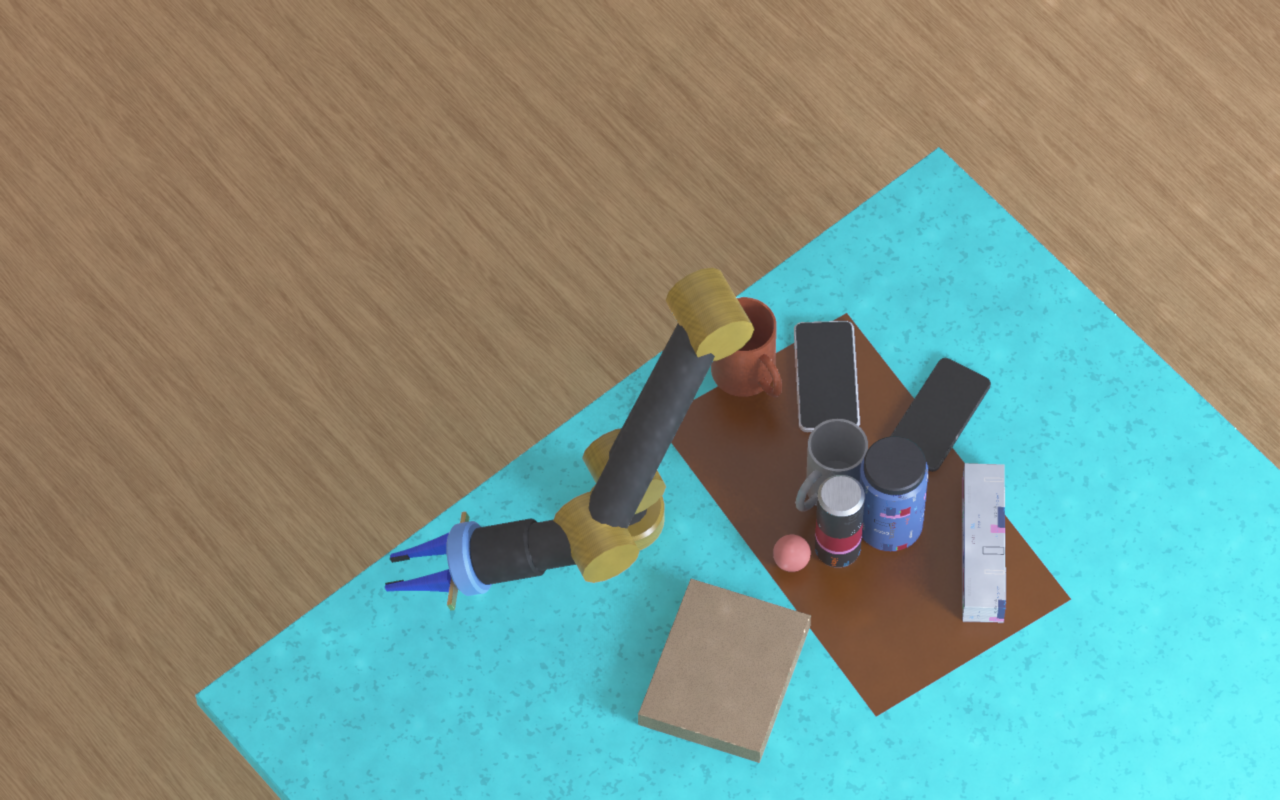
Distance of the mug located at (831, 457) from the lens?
That's 4.96 meters.

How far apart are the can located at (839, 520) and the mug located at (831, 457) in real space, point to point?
0.18 meters or so.

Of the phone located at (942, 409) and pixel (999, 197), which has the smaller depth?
the phone located at (942, 409)

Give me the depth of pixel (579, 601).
About 4.89 meters from the camera.

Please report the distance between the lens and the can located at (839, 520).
Around 4.80 meters.

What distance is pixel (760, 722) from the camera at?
I'd say 4.78 meters.

